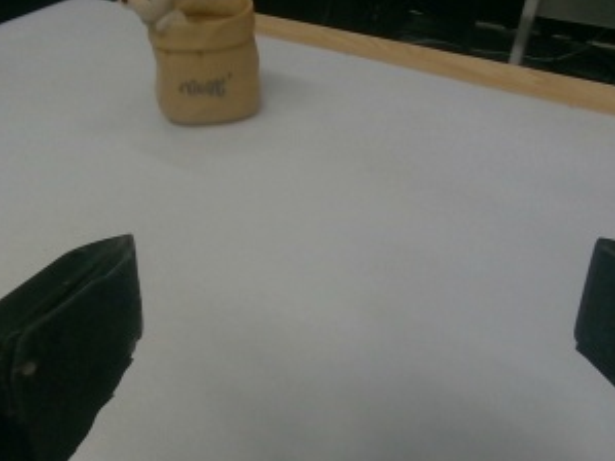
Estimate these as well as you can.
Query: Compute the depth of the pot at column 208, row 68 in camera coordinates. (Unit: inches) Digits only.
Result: 12.3
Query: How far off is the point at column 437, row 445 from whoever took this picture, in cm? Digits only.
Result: 17.3
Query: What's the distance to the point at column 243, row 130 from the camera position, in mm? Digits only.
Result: 339
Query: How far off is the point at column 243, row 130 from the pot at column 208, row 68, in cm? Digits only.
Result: 5.1
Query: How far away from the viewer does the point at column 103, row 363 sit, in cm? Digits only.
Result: 7.3
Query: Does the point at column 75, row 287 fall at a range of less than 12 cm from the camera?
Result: yep
